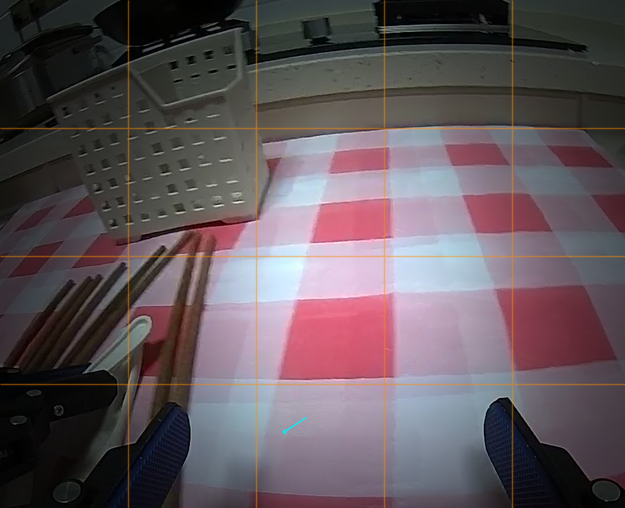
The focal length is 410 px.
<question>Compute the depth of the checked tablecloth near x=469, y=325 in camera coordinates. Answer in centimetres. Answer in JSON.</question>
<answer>{"answer_cm": 19.5}</answer>
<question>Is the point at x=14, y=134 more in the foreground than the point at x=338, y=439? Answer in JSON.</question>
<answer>{"answer": false}</answer>
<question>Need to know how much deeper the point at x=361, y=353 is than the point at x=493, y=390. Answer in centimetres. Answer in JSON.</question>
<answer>{"answer_cm": 3.4}</answer>
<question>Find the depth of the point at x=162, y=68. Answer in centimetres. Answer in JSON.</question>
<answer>{"answer_cm": 31.7}</answer>
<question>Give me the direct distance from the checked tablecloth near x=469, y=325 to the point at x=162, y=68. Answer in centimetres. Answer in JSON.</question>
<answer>{"answer_cm": 31.5}</answer>
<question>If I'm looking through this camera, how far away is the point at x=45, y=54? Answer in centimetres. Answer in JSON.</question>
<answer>{"answer_cm": 69.4}</answer>
